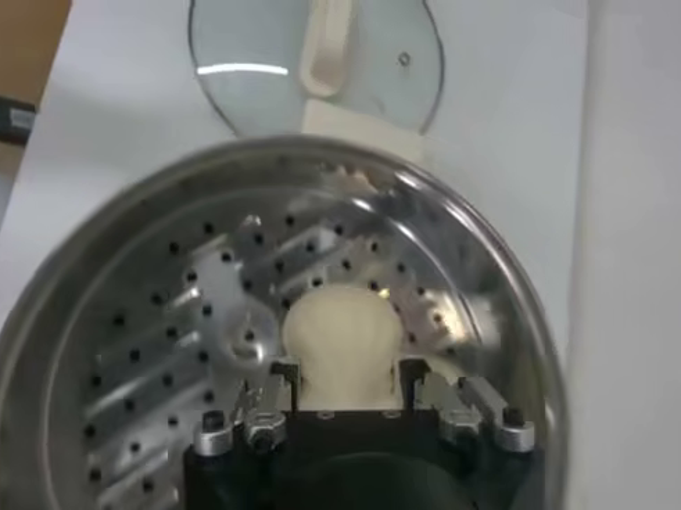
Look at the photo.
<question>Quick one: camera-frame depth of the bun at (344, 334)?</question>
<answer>It's 9.3in away.</answer>
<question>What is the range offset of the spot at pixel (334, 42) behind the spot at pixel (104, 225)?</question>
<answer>8.5in farther.</answer>
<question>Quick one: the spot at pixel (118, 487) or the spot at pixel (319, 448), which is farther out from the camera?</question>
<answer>The spot at pixel (118, 487), by depth.</answer>
